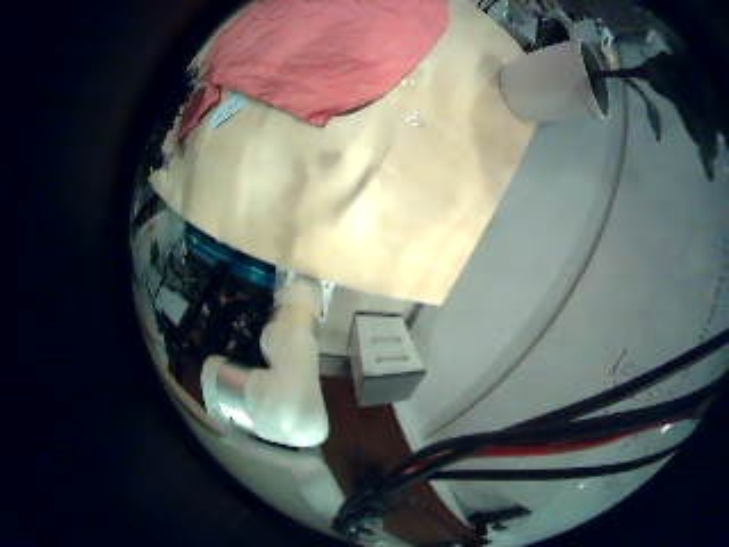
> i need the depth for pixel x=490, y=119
roughly 32.4 cm
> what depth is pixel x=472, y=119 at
roughly 30.8 cm
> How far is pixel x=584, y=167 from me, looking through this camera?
roughly 58.8 cm
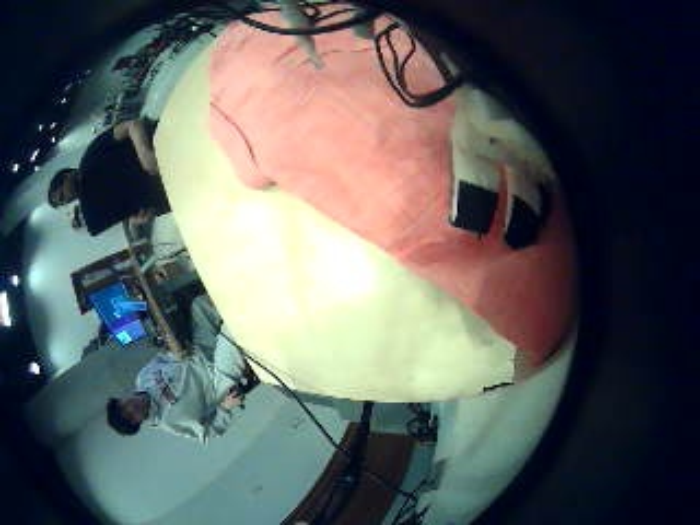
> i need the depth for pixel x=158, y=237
roughly 261.2 cm
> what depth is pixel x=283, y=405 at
roughly 174.7 cm
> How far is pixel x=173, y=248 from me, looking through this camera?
roughly 220.3 cm
